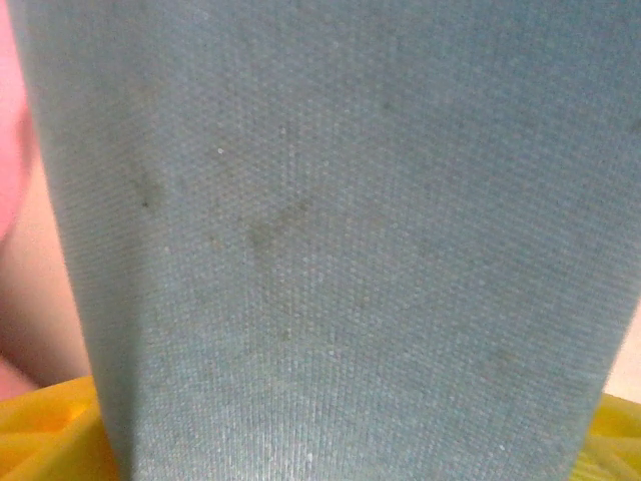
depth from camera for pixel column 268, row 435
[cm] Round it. 6 centimeters
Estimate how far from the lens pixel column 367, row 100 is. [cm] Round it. 5 centimeters
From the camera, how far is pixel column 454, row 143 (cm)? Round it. 5 centimeters
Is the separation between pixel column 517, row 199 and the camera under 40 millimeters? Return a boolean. false
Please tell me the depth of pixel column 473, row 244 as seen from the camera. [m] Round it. 0.06 meters
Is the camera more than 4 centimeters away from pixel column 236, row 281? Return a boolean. true
